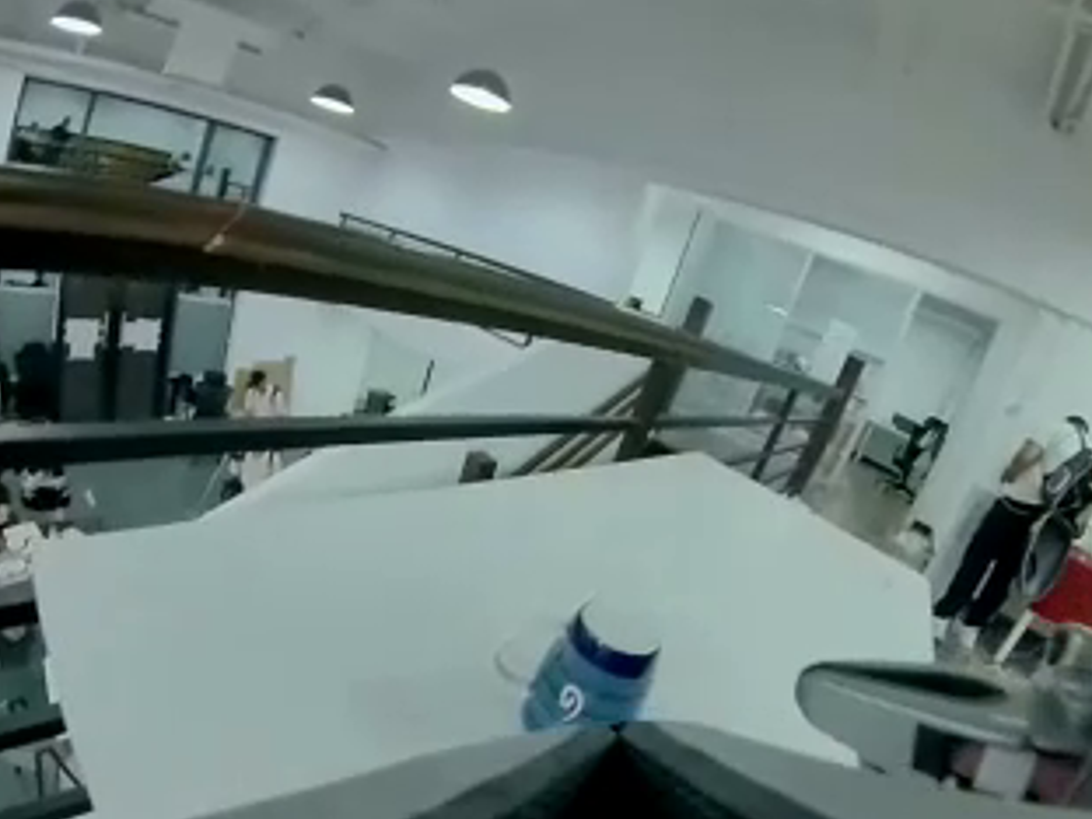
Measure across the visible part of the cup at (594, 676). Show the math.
Real size ~ 6.9 cm
Edge pixels: (546, 652), (643, 700)
Apparent size = sqrt((643 - 546)**2 + (700 - 652)**2) = 108 px
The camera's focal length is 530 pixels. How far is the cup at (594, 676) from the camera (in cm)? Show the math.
Distance = focal length * real size / apparent size = 530 * 6.9 / 108 = 33.9 cm
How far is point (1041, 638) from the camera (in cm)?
303.1
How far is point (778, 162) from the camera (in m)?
3.650
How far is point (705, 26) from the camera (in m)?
3.408
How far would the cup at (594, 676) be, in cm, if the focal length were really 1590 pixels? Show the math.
Distance = focal length * real size / apparent size = 1590 * 6.9 / 108 = 101.6 cm
